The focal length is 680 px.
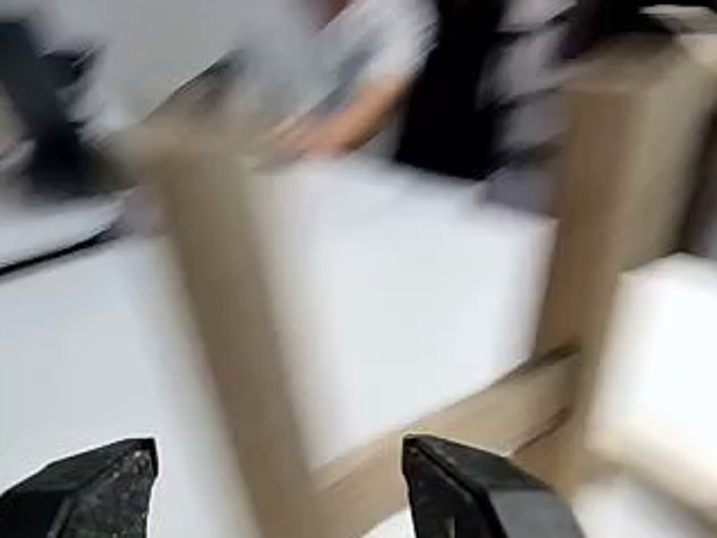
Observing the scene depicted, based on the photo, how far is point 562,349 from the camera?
239 mm

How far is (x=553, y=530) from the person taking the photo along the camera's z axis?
0.220 feet

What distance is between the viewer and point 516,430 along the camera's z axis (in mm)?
228

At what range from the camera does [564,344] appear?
239 mm

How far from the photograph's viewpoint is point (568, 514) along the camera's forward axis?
0.229 feet
